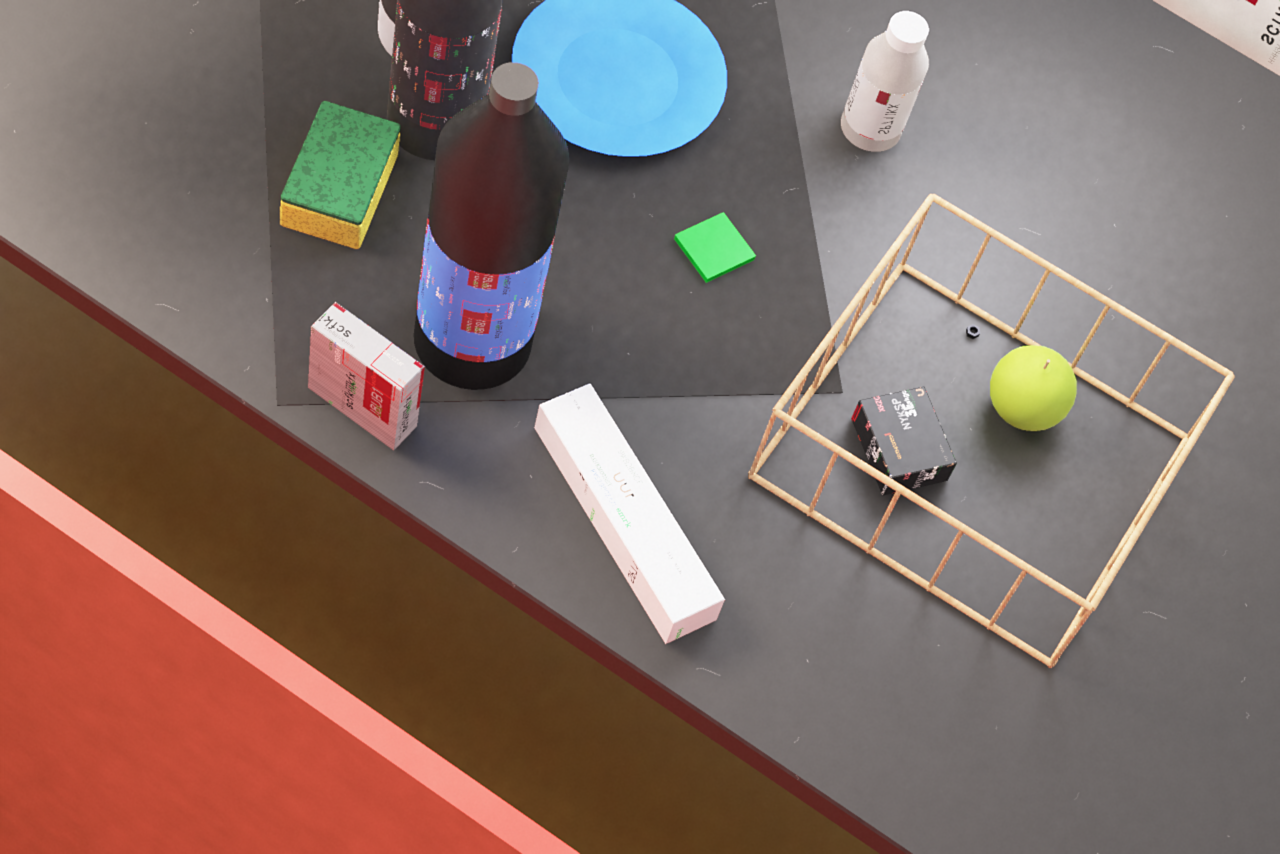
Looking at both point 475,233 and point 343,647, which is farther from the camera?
point 343,647

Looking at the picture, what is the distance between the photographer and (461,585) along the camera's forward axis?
8.287 feet

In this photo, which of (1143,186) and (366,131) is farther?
(1143,186)

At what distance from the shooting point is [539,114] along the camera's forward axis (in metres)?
1.545

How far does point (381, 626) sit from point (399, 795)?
3.442 feet

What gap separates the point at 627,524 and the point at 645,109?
0.389 metres

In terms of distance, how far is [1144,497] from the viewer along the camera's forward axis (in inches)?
70.94

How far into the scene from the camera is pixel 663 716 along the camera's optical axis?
248.6cm

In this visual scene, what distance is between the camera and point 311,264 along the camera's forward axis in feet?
5.887

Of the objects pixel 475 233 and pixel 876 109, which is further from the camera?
pixel 876 109

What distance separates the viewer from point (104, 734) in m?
1.712

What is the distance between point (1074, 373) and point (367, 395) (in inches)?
21.59

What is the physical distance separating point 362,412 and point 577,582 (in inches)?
7.72

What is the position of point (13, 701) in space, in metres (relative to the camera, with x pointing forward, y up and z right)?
(1.786, -0.204, -0.466)

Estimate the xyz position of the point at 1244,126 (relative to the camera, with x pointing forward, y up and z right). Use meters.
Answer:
(1.996, 0.250, 0.502)

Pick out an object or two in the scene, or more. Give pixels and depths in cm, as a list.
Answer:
- plate (623, 72): 192.2 cm
- box (904, 439): 176.2 cm

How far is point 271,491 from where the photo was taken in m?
2.548

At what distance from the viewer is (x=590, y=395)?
1.734 meters
